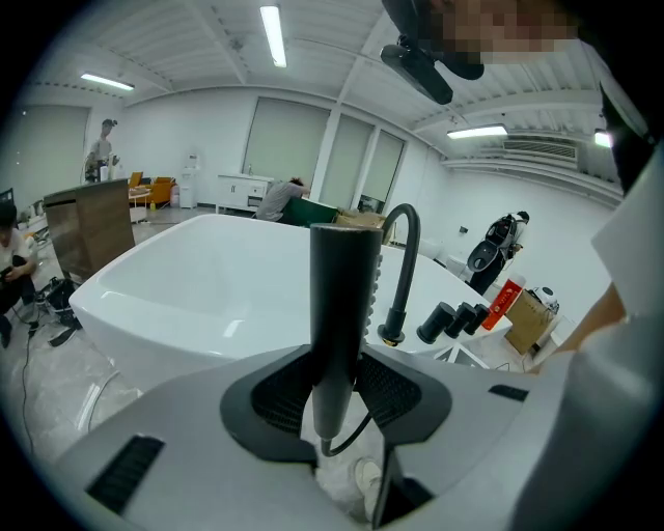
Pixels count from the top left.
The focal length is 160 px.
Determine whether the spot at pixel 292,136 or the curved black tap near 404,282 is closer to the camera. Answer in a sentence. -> Of the spot at pixel 292,136 and the curved black tap near 404,282, the camera is closer to the curved black tap near 404,282.
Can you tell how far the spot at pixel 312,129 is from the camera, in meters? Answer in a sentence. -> The z-distance from the camera to the spot at pixel 312,129 is 2.64 metres.
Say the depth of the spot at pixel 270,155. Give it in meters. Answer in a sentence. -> The depth of the spot at pixel 270,155 is 2.75 metres.
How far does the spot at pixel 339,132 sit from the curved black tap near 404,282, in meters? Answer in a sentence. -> The distance separating the curved black tap near 404,282 and the spot at pixel 339,132 is roughly 3.86 metres.
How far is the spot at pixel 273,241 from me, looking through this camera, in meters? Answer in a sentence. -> Relative to the camera, the spot at pixel 273,241 sits at a depth of 0.79 metres.
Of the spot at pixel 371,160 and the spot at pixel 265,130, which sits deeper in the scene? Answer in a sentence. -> As for the spot at pixel 371,160 and the spot at pixel 265,130, the farther away is the spot at pixel 371,160.
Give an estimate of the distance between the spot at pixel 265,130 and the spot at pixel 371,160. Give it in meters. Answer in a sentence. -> Measured point to point, the spot at pixel 265,130 and the spot at pixel 371,160 are 2.41 metres apart.
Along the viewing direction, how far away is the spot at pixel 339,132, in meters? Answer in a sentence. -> The distance from the camera to the spot at pixel 339,132 comes out to 2.76 metres.
